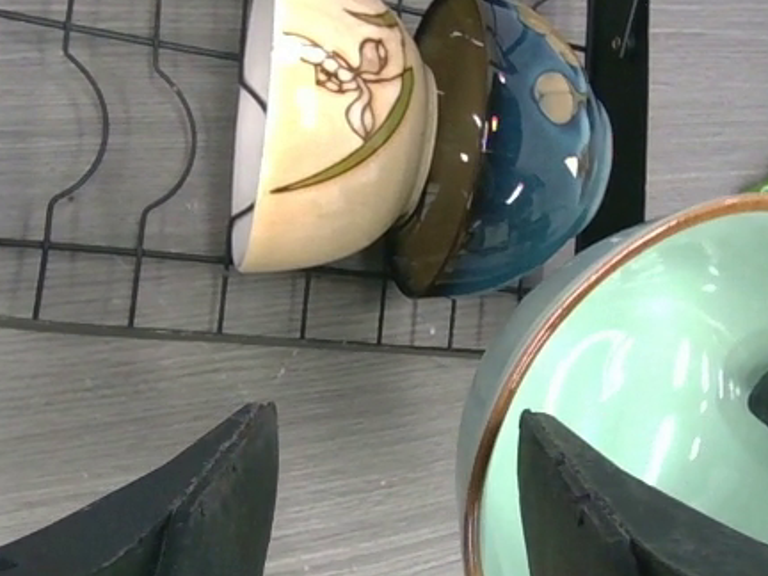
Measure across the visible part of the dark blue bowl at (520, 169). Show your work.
Actual size ≈ 9.9 cm
Edge pixels: (487, 288), (525, 8)
Size in pixels = sqrt((525 - 487)^2 + (288 - 8)^2) = 283 px
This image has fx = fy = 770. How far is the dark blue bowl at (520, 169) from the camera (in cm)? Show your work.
Depth = focal length * actual size / size in pixels = 770 * 9.9 / 283 = 26.9 cm
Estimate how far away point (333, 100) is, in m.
0.240
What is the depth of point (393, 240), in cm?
30.9
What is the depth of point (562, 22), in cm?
41.2
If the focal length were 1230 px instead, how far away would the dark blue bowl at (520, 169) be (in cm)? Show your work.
Depth = focal length * actual size / size in pixels = 1230 * 9.9 / 283 = 43.0 cm
